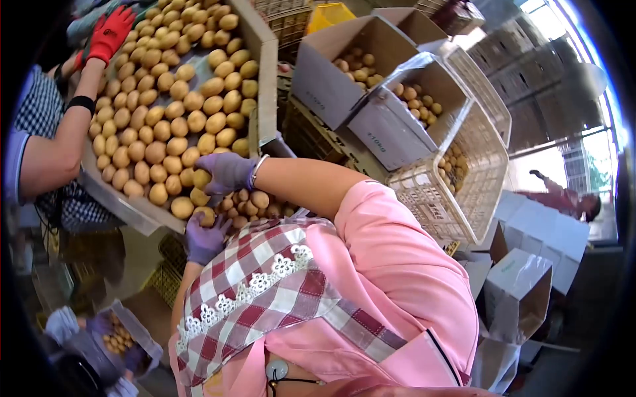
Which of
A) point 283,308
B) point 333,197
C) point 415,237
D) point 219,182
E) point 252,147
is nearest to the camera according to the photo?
point 283,308

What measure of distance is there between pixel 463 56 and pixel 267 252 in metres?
1.353

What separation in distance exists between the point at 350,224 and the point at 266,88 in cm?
33.2

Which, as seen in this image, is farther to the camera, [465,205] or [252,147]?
[465,205]

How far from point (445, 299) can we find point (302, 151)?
40.92 inches

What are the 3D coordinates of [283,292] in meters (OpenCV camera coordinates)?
(-0.034, 0.093, 0.186)

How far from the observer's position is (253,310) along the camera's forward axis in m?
0.175

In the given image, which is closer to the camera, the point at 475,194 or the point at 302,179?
the point at 302,179

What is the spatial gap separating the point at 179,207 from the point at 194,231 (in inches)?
3.40

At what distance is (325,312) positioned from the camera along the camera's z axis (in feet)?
0.536

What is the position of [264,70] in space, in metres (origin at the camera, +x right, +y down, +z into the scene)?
(-0.119, -0.280, 0.373)

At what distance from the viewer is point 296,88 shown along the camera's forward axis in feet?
2.218

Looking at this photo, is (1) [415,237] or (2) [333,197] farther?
(2) [333,197]

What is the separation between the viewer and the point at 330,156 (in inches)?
34.70

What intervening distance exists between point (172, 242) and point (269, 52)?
3.181 feet

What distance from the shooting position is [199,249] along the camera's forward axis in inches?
13.39

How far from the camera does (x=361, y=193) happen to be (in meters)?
0.268

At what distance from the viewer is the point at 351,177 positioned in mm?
291

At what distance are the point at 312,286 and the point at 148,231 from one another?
36.0 cm

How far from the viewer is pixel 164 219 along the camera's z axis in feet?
1.128

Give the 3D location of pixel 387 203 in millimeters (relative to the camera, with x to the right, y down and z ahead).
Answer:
(84, 6, 241)

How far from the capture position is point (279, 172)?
1.028ft

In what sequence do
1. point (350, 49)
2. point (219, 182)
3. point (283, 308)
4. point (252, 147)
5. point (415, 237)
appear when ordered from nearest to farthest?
point (283, 308)
point (415, 237)
point (219, 182)
point (252, 147)
point (350, 49)
